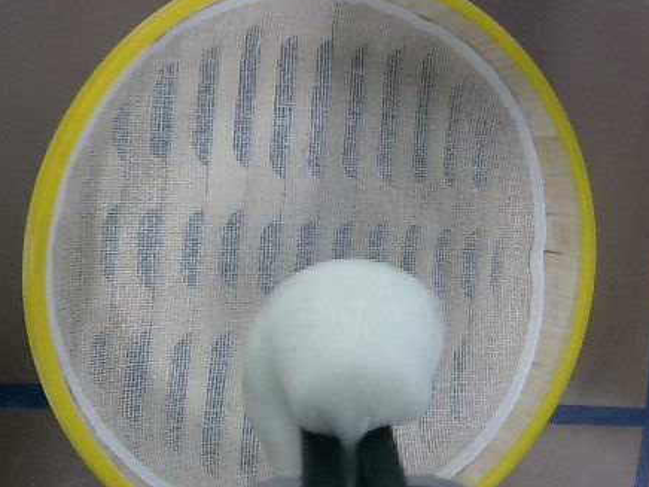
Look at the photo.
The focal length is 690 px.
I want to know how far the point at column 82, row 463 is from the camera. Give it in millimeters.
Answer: About 285 millimeters.
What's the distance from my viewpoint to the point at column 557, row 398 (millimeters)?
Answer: 288 millimeters or so.
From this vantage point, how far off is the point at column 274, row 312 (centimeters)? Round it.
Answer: The point at column 274, row 312 sits about 17 centimeters away.
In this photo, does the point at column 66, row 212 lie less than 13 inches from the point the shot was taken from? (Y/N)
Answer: Y
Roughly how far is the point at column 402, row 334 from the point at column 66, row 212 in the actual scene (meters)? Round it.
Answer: Roughly 0.13 meters in a straight line.
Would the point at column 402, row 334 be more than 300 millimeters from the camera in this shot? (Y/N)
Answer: N
